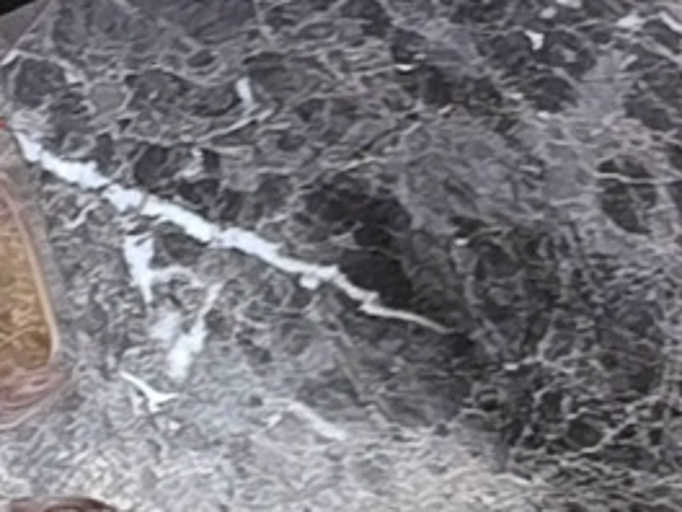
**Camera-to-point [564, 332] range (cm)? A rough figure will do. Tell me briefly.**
20 centimetres.

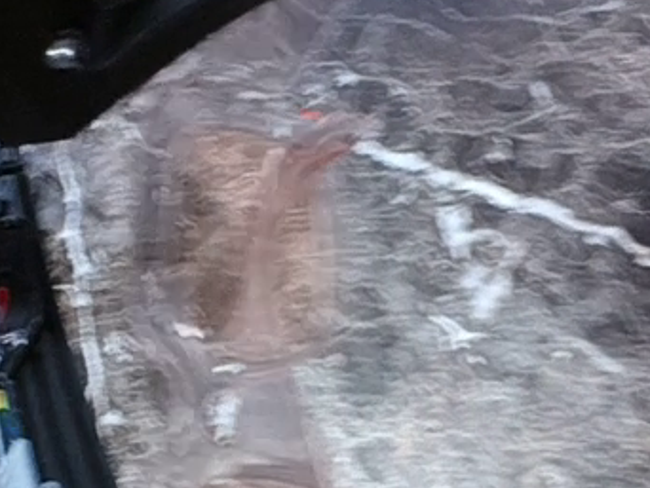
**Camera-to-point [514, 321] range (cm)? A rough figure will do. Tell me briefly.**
19 centimetres.

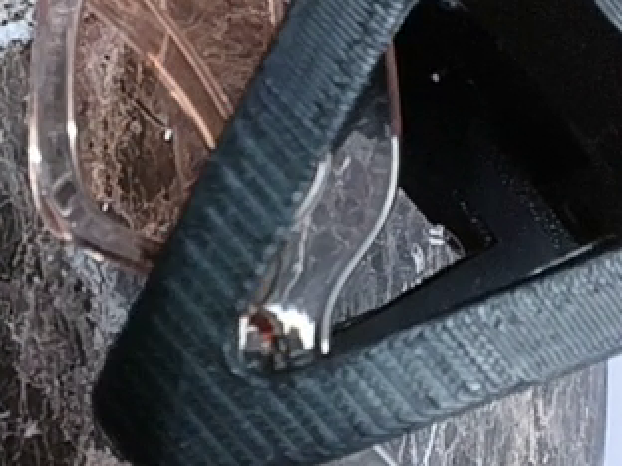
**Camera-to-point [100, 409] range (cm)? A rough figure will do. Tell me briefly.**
7 centimetres.

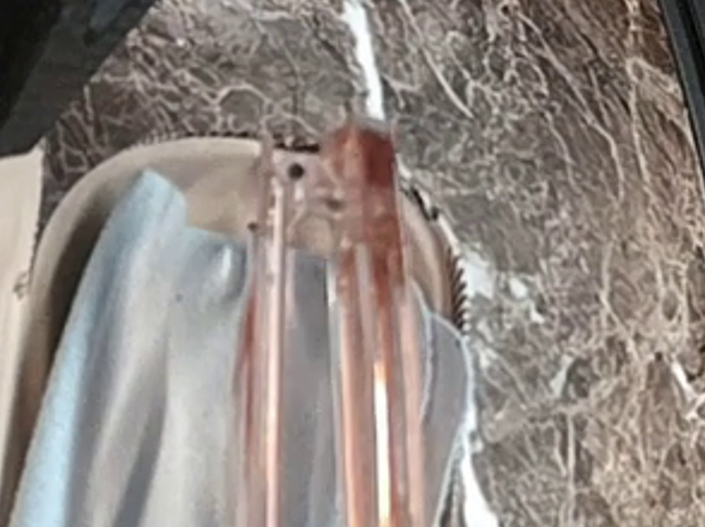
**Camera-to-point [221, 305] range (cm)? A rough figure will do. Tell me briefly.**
13 centimetres.

